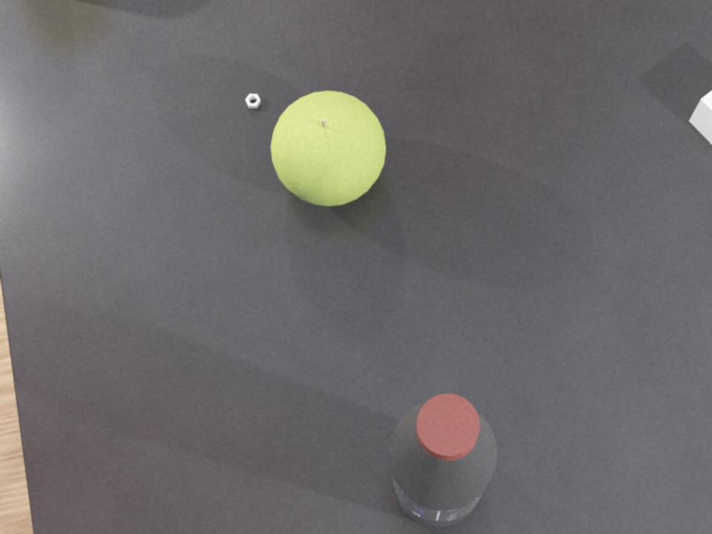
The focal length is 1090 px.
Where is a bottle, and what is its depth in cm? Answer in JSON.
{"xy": [442, 460], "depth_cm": 53.5}
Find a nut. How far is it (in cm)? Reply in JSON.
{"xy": [251, 98], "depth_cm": 83.6}
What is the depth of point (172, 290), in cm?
79.4
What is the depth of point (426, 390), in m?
0.76
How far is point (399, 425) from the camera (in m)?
0.61
